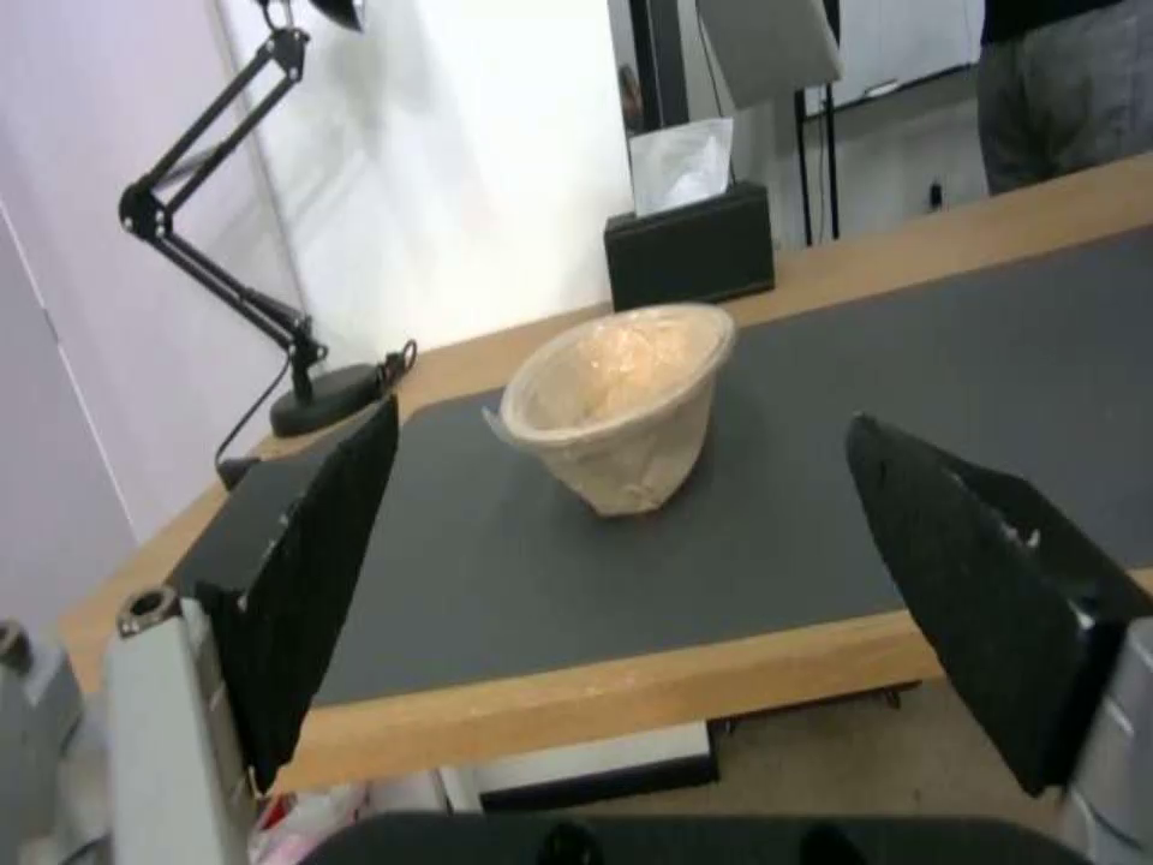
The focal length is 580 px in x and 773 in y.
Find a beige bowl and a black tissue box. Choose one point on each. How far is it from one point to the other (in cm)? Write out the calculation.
Beige bowl: at (619, 448), depth: about 32.8 cm
Black tissue box: at (706, 250), depth: about 69.2 cm
Gap across the image: about 21.6 cm
Depth gap = 69.2 - 32.8 = 36.4 cm
Distance = sqrt(gap across the image^2 + depth gap^2) = sqrt(21.6^2 + 36.4^2) = 42.3 cm
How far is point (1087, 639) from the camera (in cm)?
6.9
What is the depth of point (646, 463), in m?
0.346
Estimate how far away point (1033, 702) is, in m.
0.077
